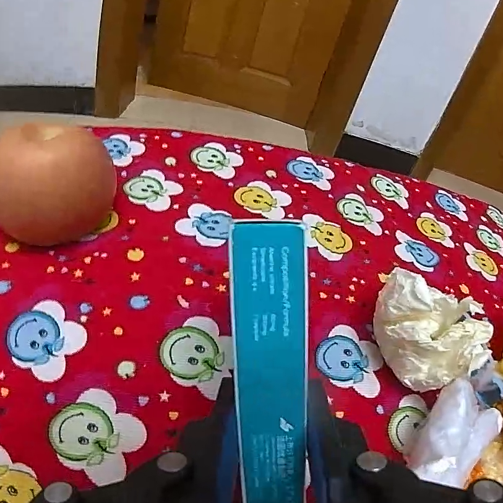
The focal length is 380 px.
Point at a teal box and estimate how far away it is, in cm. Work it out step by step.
Location: (268, 354)
Opposite edges: (234, 369), (307, 367)
Apparent span = sqrt((307 - 234)^2 + (369 - 367)^2) = 73 px
Real span: about 1.9 cm
Depth = focal length * real span / apparent span = 380 * 1.9 / 73 = 9.9 cm
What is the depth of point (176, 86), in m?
1.497
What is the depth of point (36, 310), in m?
0.151
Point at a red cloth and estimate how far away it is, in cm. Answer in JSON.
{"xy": [34, 317], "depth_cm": 15.0}
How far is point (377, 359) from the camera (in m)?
0.188
